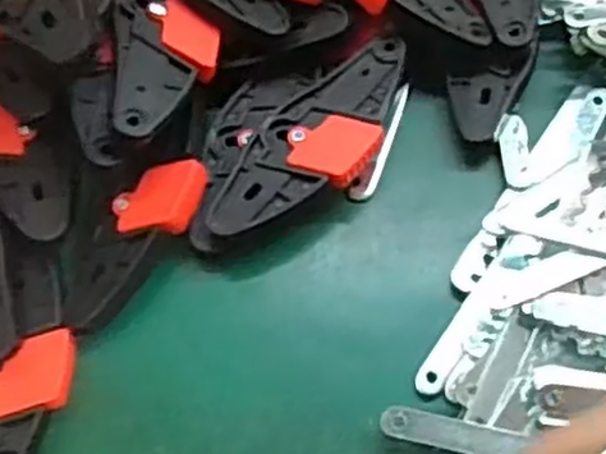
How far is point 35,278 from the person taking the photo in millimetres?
403

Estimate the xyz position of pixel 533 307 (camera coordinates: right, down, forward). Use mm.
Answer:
(98, 34, 369)

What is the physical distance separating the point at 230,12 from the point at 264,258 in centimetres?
11.4

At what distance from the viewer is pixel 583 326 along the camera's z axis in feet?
1.19

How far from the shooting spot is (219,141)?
1.382 ft

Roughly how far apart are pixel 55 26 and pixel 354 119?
13.0 centimetres

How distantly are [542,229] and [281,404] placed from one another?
135 millimetres

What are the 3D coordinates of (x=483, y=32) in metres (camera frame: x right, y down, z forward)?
(0.085, -0.091, 0.411)

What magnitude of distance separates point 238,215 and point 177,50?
0.262 ft

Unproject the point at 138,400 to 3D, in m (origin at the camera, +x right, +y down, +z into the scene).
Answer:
(-0.069, 0.074, 0.385)

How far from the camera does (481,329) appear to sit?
14.85 inches

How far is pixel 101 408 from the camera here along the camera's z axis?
1.265ft

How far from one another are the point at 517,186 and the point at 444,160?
4.1 centimetres

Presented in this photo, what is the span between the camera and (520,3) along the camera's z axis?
411mm

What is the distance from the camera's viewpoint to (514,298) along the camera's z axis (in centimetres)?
38.0

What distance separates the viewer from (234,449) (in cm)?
37.1

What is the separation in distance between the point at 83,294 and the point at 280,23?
0.15 m

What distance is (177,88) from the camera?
397 mm

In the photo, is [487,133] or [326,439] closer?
[326,439]
